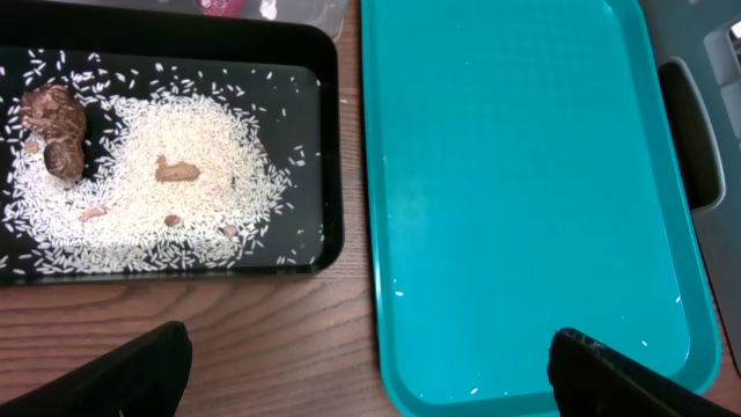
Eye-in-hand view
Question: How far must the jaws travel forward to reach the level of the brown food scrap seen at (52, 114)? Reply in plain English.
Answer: The brown food scrap seen at (52, 114) lies ahead of the gripper tips, along the gripper axis, by 6.8 inches.

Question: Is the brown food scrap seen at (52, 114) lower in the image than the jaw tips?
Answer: No.

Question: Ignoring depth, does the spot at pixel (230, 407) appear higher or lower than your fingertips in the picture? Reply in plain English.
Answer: In the picture, the spot at pixel (230, 407) appears lower than the fingertips.

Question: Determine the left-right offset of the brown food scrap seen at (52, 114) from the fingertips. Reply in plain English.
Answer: Relative to the jaws, the side-to-side position of the brown food scrap seen at (52, 114) is 8.2 inches left.

